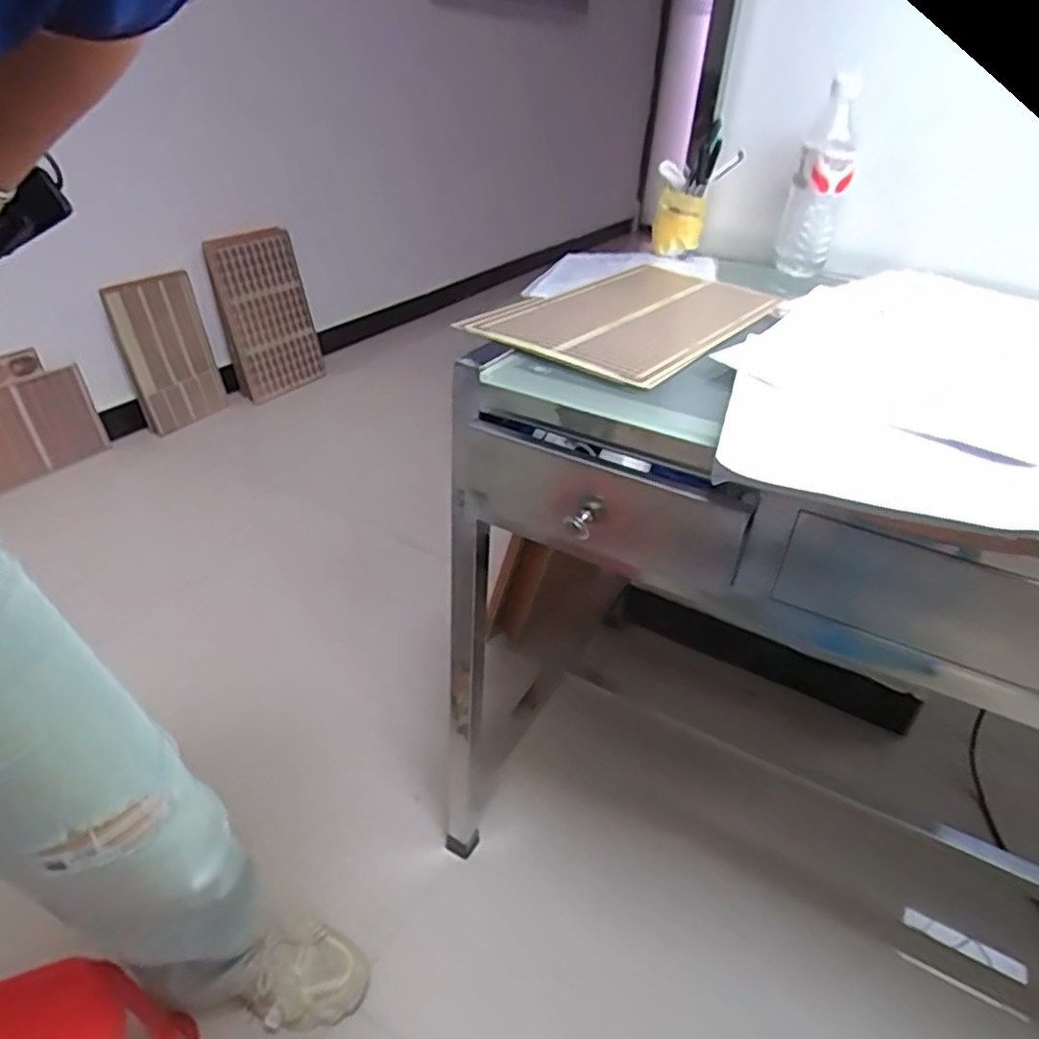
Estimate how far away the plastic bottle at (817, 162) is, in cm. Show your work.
Edges: (855, 71), (793, 276)
Physical size ≈ 27.6 cm
Apparent size = √((855 - 793)² + (276 - 71)²) = 214 px
Focal length ≈ 690 px
Distance from the camera = focal length × physical size / apparent size = 690 × 27.6 / 214 = 89.0 cm
